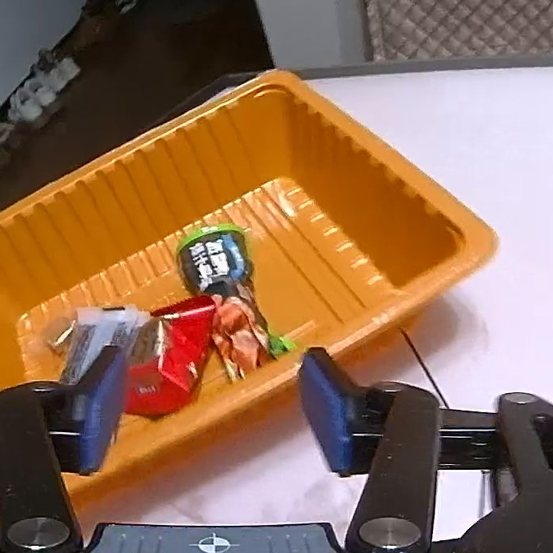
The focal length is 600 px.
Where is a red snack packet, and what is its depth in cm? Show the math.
Position in the image: (172, 347)
Edge pixels: (132, 348), (205, 361)
Apparent size = √((205 - 132)² + (361 - 348)²) = 74 px
Physical size ≈ 3.8 cm
Distance = focal length · physical size / apparent size = 600 · 3.8 / 74 = 30.8 cm
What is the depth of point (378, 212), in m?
0.32
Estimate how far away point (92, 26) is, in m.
2.66
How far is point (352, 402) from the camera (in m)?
0.10
